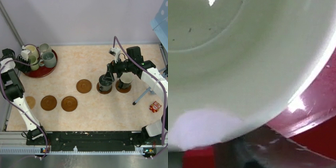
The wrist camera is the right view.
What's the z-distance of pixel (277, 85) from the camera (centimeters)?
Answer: Maybe 9.3 centimeters.
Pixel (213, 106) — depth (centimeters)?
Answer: Roughly 9.6 centimeters.
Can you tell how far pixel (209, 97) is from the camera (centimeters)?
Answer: 9.9 centimeters from the camera.
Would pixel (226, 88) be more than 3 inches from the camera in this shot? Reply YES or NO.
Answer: YES
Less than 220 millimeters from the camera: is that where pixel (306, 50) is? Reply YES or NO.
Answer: YES
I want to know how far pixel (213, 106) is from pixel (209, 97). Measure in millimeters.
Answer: It comes to 4 millimeters.
